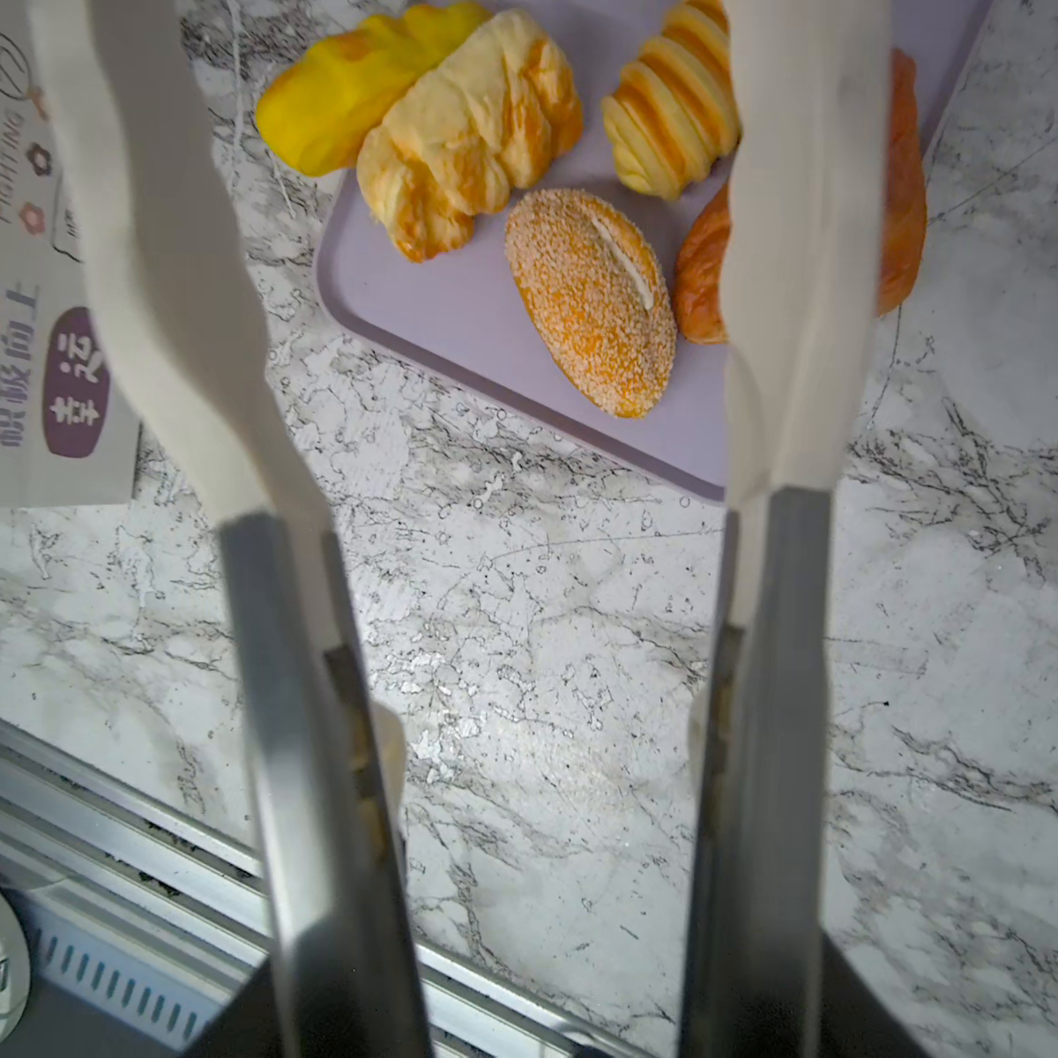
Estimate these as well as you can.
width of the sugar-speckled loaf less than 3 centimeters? No.
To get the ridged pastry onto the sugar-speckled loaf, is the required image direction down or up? down
